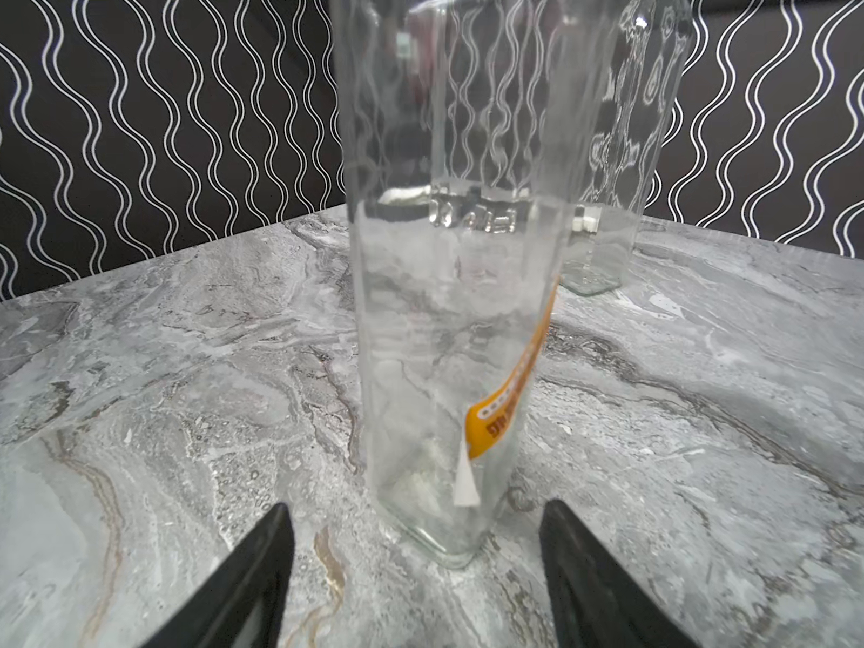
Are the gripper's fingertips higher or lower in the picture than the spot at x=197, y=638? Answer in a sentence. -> The gripper's fingertips are higher in the picture.
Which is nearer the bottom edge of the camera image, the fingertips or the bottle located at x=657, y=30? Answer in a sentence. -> The fingertips are nearer the bottom of the camera image than the bottle located at x=657, y=30.
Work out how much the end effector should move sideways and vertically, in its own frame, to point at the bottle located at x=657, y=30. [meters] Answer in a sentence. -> To line the gripper up with the bottle located at x=657, y=30 in its own frame, it should move 0.153 meters to the right and 0.139 meters up.
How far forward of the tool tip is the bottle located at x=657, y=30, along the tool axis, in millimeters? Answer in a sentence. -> Counting only the direction the gripper points, the bottle located at x=657, y=30 is ahead of the jaw tips by 229 millimeters.
